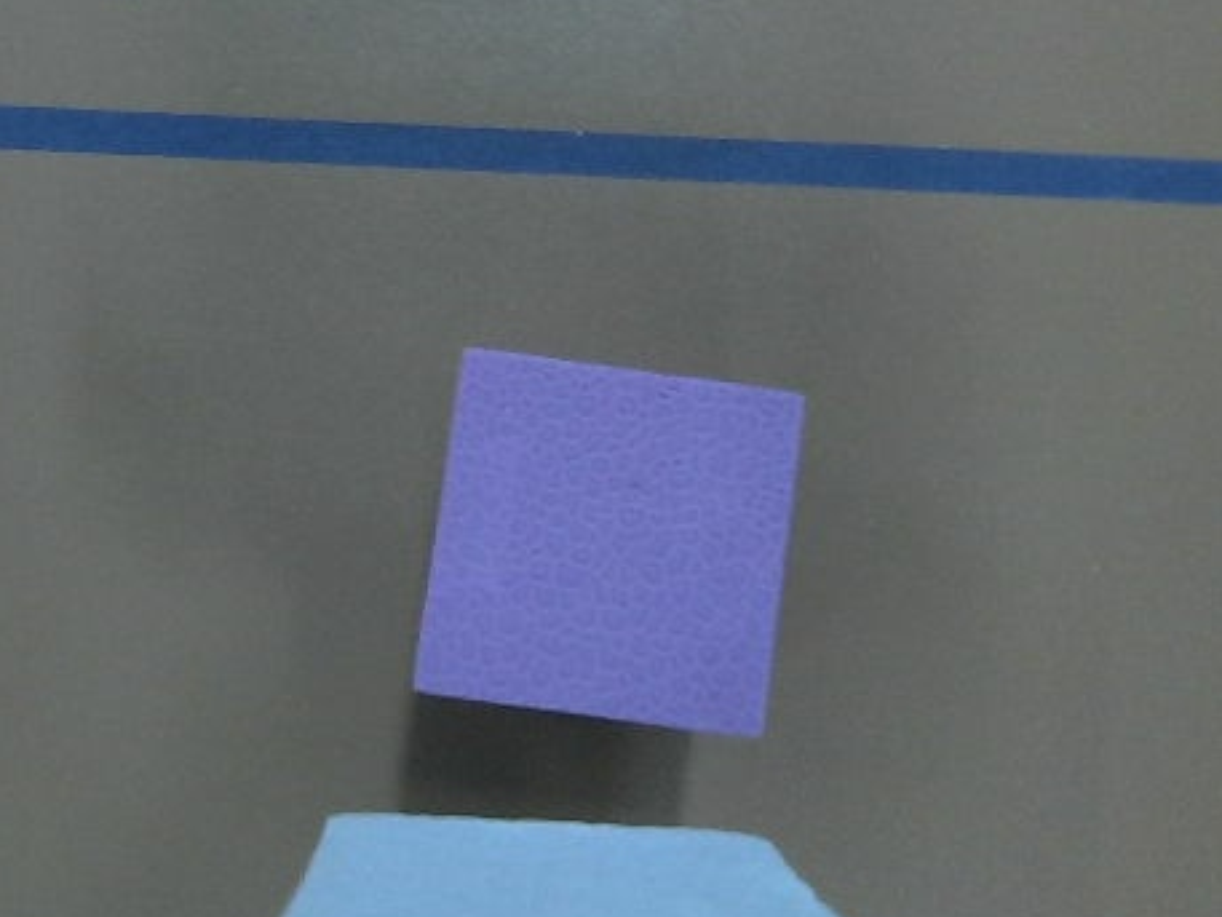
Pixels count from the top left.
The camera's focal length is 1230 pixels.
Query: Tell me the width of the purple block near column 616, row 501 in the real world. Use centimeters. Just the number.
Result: 6.0
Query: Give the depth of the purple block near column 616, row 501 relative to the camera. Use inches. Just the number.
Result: 8.4
